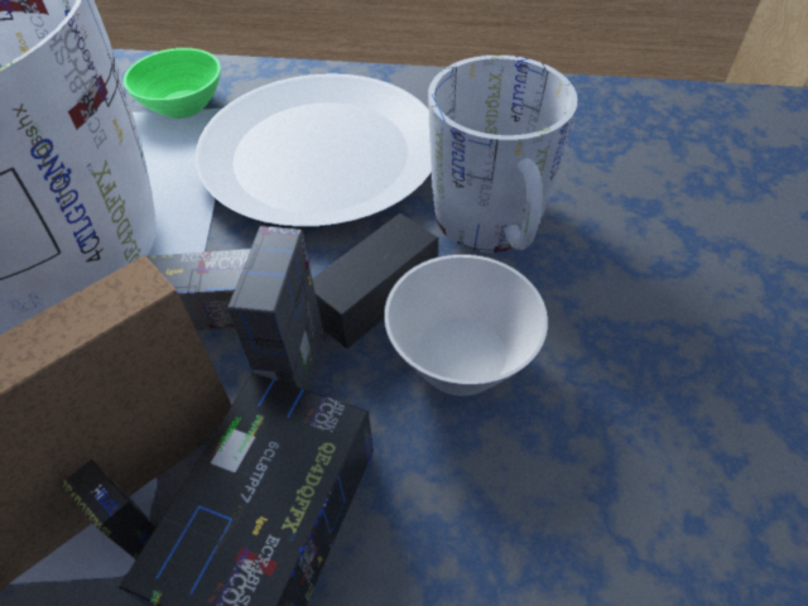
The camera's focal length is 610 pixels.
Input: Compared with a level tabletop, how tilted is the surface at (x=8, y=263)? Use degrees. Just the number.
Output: 83
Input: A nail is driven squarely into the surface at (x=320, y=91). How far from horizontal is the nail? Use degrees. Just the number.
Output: 65
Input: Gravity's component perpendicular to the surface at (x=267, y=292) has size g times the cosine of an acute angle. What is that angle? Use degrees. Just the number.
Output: 0
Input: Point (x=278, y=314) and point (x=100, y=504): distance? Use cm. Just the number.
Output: 11.9
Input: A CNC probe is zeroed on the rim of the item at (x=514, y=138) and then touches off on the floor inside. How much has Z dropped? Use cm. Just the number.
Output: 10.5
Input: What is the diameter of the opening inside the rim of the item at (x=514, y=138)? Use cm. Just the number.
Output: 9.0
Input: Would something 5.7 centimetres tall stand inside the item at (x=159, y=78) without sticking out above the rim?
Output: No
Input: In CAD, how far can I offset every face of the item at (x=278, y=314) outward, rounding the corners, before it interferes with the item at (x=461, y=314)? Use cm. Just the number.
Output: 4.5
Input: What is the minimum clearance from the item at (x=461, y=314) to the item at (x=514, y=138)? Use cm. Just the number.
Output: 3.0
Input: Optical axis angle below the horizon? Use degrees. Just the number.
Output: 51
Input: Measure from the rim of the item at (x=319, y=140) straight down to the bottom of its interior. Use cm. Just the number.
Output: 1.3
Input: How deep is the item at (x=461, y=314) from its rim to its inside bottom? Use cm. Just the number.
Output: 4.2
